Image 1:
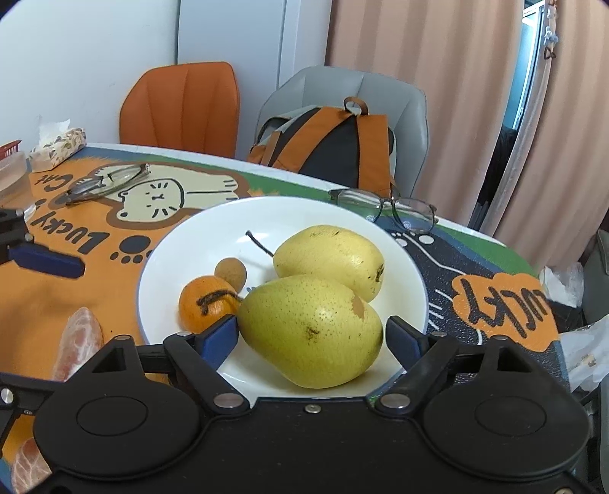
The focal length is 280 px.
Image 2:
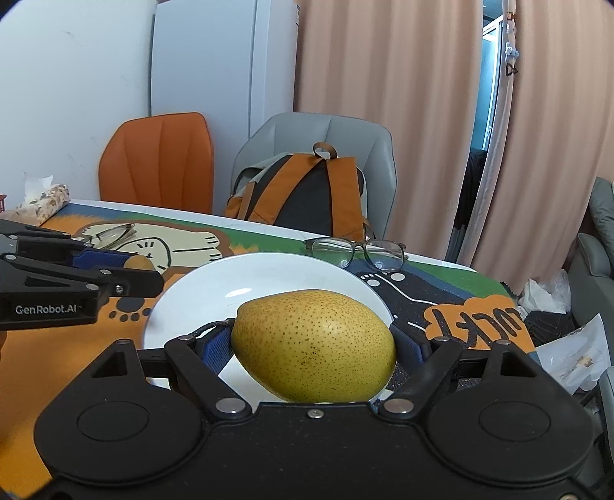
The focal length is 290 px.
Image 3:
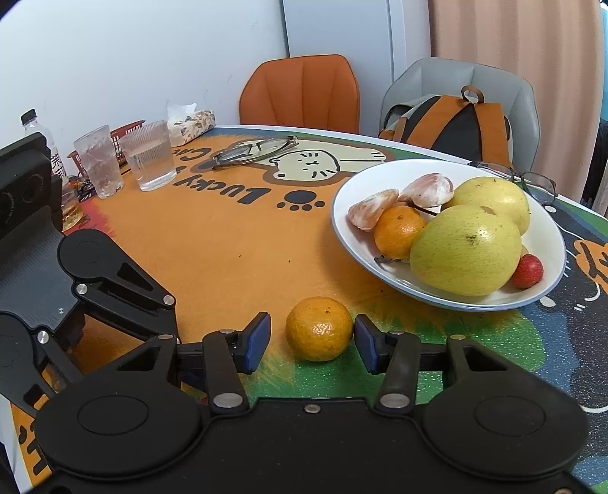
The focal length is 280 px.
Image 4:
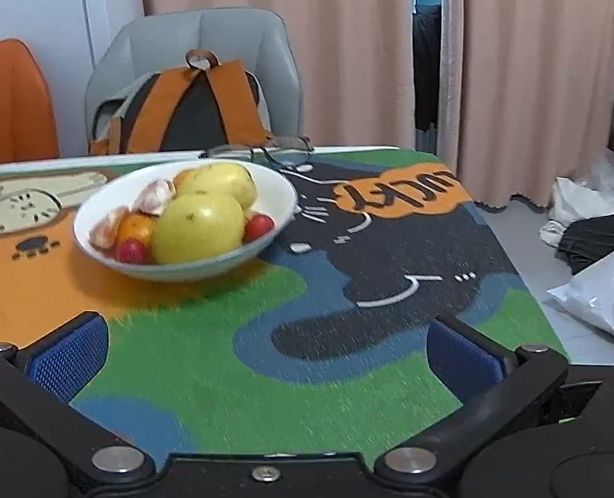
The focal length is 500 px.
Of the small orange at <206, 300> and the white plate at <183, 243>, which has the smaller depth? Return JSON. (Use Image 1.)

{"result": "small orange"}

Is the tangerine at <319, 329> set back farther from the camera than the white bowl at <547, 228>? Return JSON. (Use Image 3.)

{"result": false}

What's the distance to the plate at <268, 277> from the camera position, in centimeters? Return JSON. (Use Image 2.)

{"result_cm": 29.2}

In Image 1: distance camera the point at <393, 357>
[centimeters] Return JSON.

{"result_cm": 14.9}

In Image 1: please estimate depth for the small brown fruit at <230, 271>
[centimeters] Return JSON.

{"result_cm": 20.3}

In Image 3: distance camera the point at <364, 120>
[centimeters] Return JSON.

{"result_cm": 101.7}

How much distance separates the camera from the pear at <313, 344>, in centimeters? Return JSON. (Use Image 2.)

{"result_cm": 9.9}

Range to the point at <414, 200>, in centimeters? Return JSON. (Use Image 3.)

{"result_cm": 20.5}

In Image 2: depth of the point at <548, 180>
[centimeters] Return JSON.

{"result_cm": 113.2}

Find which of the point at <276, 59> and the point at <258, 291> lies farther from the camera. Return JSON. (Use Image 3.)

{"result": "point at <276, 59>"}

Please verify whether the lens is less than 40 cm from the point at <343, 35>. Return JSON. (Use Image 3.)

{"result": false}

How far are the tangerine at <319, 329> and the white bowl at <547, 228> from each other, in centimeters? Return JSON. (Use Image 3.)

{"result_cm": 21.2}

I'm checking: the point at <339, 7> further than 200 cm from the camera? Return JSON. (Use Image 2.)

{"result": false}

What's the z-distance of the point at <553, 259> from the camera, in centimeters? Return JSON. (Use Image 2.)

{"result_cm": 134.0}

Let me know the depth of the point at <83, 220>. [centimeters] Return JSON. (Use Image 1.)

{"result_cm": 27.2}

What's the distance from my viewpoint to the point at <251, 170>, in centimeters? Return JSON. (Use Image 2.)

{"result_cm": 74.8}

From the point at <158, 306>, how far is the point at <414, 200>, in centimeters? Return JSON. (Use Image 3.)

{"result_cm": 19.1}

